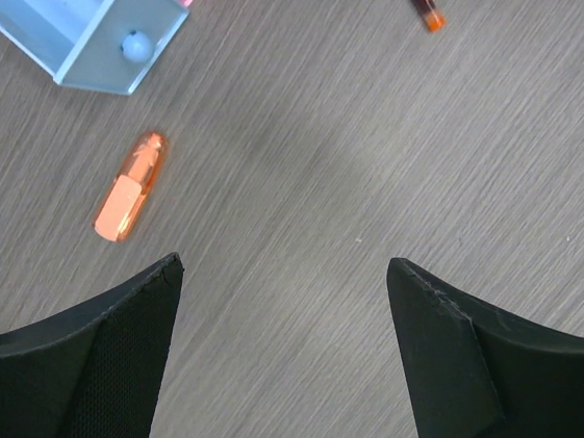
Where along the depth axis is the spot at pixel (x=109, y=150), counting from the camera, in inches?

Looks like 11.8 in.

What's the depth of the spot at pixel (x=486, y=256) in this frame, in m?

0.287 m or so.

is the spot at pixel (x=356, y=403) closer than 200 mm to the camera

No

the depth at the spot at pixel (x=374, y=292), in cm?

Somewhere near 29.9 cm.

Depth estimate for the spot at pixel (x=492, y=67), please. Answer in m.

The camera is 0.265 m from the spot at pixel (x=492, y=67).

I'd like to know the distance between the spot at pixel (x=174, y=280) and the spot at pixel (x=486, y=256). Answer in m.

I get 0.232 m.

